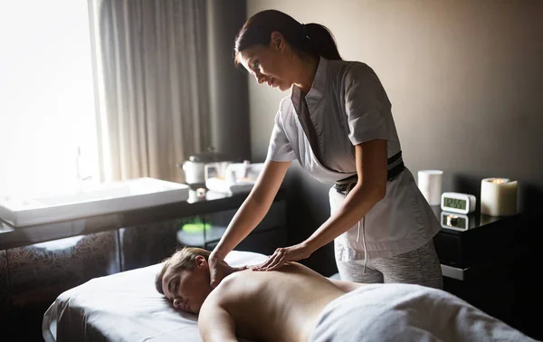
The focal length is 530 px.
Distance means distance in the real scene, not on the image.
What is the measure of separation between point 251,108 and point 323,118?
1959mm

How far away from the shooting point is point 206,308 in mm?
1507

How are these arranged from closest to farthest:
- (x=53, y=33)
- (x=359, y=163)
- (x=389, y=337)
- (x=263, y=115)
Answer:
(x=389, y=337)
(x=359, y=163)
(x=53, y=33)
(x=263, y=115)

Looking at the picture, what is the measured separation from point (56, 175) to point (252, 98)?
1.32 m

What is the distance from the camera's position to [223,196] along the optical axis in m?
2.87

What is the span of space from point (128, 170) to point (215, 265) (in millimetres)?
1553

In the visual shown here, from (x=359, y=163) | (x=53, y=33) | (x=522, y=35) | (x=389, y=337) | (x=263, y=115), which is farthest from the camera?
(x=263, y=115)

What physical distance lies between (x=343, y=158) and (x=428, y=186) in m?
0.94

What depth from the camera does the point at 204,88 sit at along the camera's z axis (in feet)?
11.2

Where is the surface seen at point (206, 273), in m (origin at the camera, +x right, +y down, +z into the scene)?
(-0.21, 0.34, 1.76)

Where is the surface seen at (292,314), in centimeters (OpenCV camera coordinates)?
(6, 38, 140)

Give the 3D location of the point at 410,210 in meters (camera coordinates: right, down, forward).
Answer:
(0.43, 0.12, 1.63)

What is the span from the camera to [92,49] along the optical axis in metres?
2.95

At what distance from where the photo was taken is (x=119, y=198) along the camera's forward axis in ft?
8.27

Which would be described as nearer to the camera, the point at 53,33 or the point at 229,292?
the point at 229,292

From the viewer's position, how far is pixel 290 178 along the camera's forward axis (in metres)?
3.32

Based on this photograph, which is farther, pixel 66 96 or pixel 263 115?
pixel 263 115

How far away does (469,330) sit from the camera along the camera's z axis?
108 centimetres

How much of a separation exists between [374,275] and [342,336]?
63 centimetres

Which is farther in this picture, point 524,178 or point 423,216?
point 524,178

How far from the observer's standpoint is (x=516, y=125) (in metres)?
2.24

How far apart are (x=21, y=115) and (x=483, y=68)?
2.28m

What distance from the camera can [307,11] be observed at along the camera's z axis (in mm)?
3100
